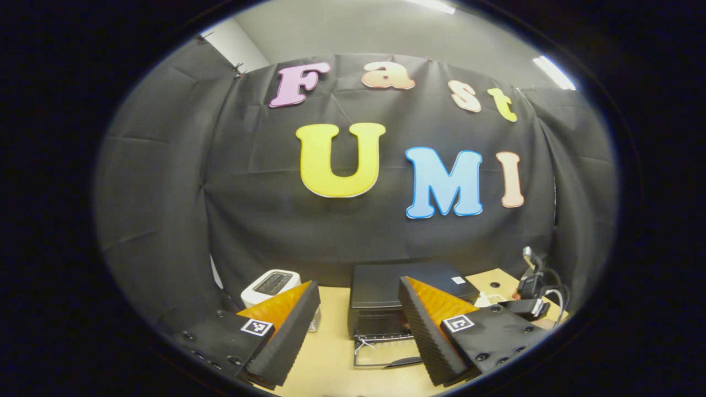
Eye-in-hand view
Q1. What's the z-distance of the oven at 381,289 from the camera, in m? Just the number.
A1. 0.41

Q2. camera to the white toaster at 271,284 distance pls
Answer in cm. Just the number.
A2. 45

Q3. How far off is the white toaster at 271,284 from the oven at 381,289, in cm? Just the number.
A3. 34

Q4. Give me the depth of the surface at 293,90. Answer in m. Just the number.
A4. 0.68

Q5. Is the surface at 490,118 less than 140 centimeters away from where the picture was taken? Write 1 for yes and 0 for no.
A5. 1

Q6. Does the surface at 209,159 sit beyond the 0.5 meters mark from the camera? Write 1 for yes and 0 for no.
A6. 1

